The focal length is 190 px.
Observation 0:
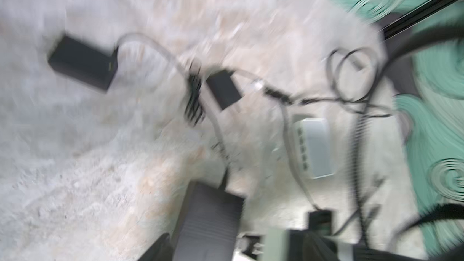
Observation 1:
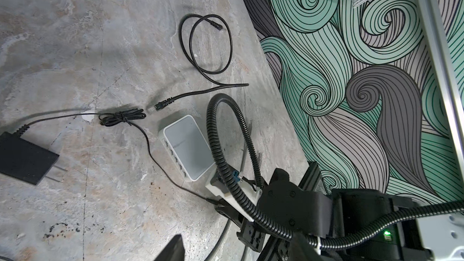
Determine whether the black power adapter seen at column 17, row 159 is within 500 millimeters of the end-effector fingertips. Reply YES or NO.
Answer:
YES
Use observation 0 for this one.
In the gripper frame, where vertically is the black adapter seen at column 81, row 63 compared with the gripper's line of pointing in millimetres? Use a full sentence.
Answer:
The vertical component of the black adapter seen at column 81, row 63's offset from the gripper axis, in the wrist image, is 63 millimeters up.
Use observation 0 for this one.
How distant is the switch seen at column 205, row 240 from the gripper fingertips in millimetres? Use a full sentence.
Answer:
Measured at the fingertips, my distance to the switch seen at column 205, row 240 is 115 millimeters.
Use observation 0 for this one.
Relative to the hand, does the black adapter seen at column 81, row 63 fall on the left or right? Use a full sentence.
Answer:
With the gripper as reference, the black adapter seen at column 81, row 63 sits to the left.
